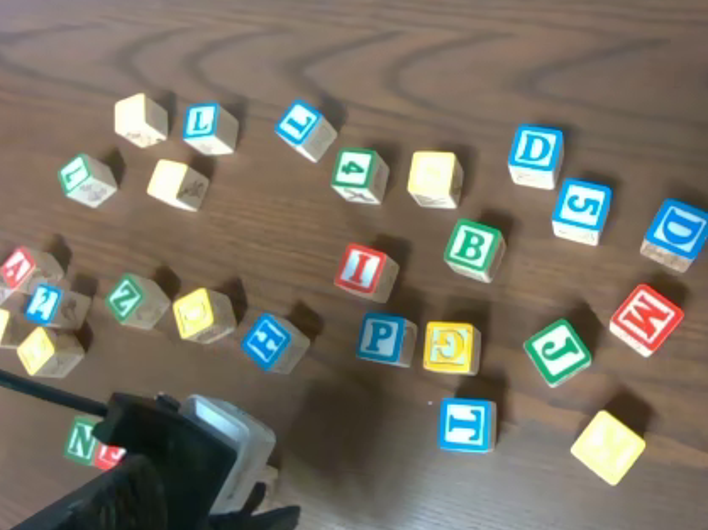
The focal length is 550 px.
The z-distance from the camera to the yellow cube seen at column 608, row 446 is 0.306 meters.
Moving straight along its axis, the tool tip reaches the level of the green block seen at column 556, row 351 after 0.209 meters.
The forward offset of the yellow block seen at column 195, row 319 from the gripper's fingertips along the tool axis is 0.283 meters.
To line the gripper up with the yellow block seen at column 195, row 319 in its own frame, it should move 0.168 meters to the left and 0.120 meters down.
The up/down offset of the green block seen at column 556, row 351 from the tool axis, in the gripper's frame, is 0.101 meters down.
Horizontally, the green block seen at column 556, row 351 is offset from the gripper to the right.
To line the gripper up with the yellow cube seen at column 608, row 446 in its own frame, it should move 0.104 meters to the right and 0.139 meters down.
